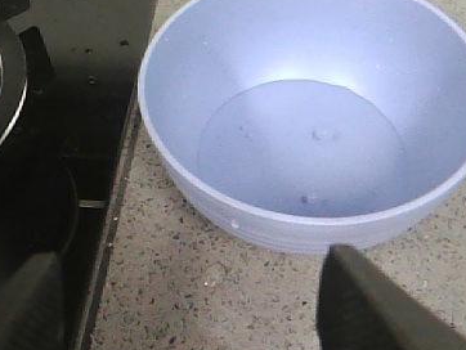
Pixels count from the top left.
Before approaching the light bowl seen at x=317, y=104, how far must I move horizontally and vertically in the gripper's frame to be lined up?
0.069 meters to the right, then 0.040 meters down
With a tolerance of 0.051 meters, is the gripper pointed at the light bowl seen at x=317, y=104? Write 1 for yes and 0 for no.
0
